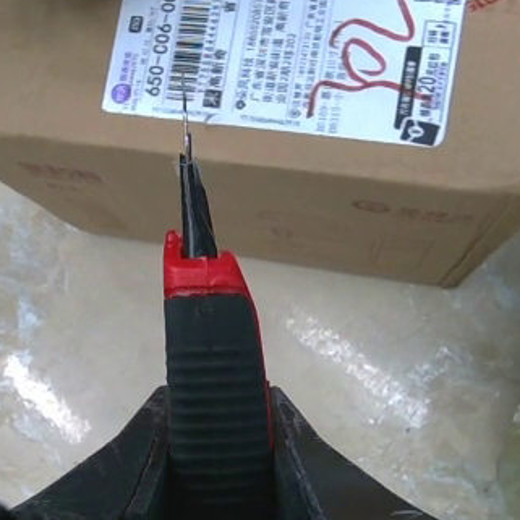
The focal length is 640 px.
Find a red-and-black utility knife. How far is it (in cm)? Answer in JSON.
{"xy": [221, 430], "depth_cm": 10.6}
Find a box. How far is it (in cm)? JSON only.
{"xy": [412, 200], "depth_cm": 24.4}
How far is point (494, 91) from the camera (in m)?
0.22
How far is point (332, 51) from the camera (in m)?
0.23
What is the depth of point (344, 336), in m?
0.41
